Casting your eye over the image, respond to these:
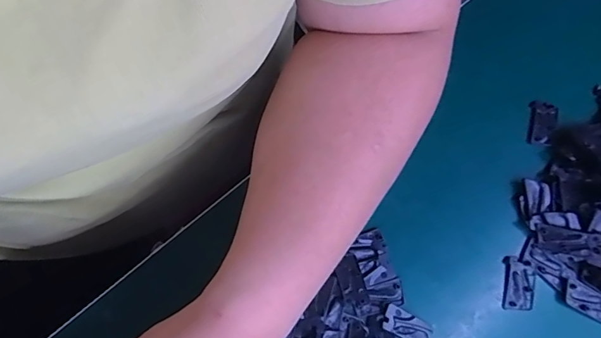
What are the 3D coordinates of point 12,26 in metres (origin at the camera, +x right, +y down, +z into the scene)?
(-0.118, -0.059, 0.156)

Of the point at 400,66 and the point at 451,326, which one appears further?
the point at 451,326

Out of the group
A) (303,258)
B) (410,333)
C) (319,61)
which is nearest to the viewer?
(303,258)

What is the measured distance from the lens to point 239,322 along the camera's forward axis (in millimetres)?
207

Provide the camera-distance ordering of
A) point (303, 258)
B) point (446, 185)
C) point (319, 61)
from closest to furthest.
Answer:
1. point (303, 258)
2. point (319, 61)
3. point (446, 185)

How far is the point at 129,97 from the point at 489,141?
0.879 feet

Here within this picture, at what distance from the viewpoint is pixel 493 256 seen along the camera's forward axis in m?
0.320

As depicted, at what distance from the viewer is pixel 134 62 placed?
18.3 cm

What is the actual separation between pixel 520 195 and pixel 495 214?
0.85 inches

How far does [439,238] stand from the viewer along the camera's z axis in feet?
1.032

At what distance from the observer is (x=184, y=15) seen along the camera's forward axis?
178mm

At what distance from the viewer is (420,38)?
256mm

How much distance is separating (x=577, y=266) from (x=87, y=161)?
0.317 m

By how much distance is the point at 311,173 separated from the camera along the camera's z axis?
23.1 cm

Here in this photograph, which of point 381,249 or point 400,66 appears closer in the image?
point 400,66

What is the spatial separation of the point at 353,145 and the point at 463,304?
0.143m

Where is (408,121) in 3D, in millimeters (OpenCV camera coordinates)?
(57, -27, 249)

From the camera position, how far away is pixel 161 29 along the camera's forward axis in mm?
179

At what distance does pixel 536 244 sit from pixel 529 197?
0.031m

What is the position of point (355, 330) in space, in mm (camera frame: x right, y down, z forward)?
(32, 100, 287)

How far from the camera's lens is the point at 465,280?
0.311m

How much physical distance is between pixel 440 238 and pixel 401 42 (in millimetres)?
138

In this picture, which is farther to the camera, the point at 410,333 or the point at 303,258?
the point at 410,333
